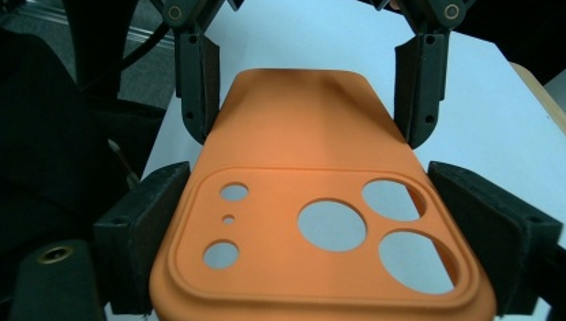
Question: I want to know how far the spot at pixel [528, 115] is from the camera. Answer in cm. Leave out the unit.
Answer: 41.4

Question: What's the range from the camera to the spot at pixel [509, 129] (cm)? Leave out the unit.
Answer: 37.8

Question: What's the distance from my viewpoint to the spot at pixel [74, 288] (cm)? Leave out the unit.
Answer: 4.9

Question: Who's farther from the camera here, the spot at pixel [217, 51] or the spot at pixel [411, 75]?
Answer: spot at pixel [217, 51]

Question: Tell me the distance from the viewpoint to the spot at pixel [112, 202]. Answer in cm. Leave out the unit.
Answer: 26.1

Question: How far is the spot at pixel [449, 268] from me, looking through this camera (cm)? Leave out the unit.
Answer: 6.6

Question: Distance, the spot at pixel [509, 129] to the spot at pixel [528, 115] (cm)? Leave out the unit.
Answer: 7.0

